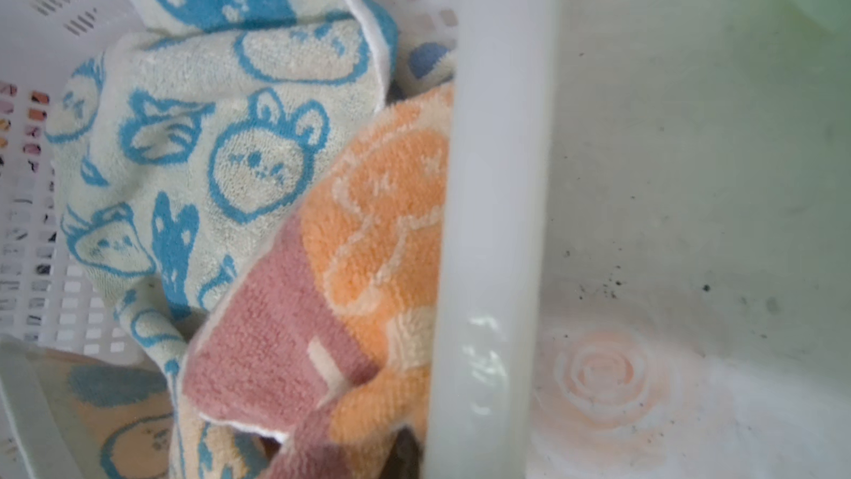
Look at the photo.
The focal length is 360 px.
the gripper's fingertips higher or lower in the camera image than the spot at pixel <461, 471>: higher
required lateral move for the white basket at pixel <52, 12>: left
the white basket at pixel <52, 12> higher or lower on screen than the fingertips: higher
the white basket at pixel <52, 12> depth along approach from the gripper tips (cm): 16.4
